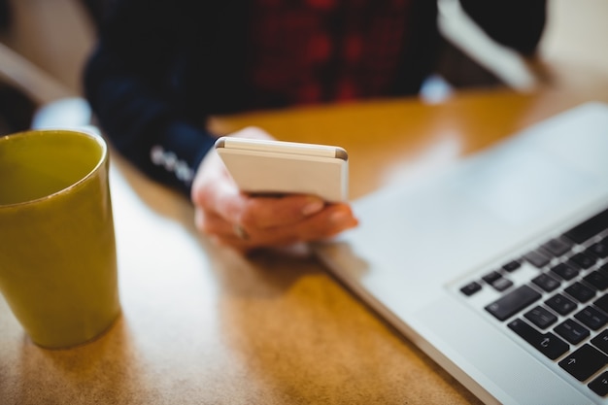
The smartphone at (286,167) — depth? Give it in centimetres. It's roughly 37.2 cm from the lens.
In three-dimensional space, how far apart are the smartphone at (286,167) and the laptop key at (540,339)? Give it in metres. Somewhere around 0.156 m.
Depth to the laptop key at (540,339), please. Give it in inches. About 14.4 in from the camera.
